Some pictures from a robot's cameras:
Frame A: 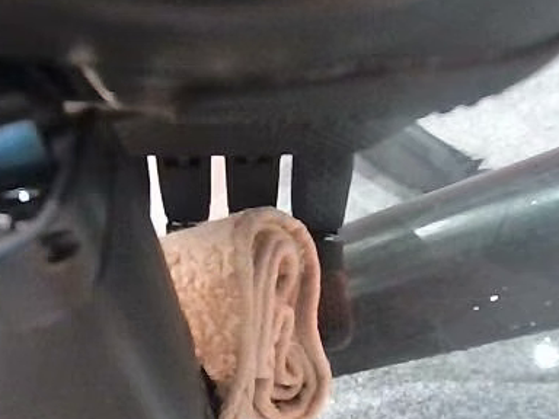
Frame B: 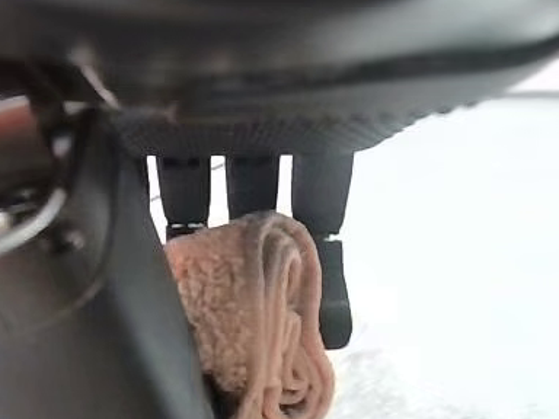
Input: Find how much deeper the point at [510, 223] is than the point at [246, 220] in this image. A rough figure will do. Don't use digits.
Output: Six centimetres
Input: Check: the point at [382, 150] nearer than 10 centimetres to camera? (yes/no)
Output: No
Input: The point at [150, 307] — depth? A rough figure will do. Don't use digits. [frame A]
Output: Six centimetres
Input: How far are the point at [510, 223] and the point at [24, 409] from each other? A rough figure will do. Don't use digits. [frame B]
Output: Fifteen centimetres
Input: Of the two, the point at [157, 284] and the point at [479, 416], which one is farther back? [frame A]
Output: The point at [479, 416]
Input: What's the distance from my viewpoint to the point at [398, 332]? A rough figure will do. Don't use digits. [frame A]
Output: Eighteen centimetres
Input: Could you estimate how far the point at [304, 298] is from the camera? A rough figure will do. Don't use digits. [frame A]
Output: Ten centimetres
